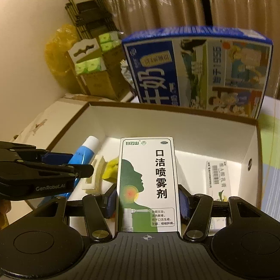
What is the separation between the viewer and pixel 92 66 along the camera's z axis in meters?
0.99

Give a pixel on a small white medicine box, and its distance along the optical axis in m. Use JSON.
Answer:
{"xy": [218, 179], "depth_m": 0.247}

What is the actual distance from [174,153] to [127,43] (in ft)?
0.77

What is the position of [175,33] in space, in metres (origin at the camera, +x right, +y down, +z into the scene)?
(0.059, -0.185, 0.229)

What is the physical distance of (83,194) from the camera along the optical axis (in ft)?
1.06

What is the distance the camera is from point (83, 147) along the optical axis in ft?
0.77

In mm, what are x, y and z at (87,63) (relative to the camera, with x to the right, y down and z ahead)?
(-373, -536, 993)

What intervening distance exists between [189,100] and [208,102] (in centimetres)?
4.2

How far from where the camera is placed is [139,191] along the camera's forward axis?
0.405 feet

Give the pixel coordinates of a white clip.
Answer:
(96, 172)

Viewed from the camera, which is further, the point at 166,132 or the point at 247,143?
the point at 166,132

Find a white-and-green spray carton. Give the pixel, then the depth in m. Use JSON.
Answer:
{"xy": [148, 182], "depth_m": 0.127}

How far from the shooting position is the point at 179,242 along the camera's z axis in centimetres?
5.1

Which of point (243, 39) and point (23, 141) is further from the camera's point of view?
point (23, 141)

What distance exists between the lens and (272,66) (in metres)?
0.86

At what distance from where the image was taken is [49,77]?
1.33 meters

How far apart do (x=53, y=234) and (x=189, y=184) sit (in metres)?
0.27

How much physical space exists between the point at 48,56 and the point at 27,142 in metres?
0.79

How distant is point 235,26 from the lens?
873 millimetres

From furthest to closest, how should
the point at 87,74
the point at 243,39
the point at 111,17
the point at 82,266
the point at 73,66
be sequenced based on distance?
1. the point at 111,17
2. the point at 73,66
3. the point at 87,74
4. the point at 243,39
5. the point at 82,266
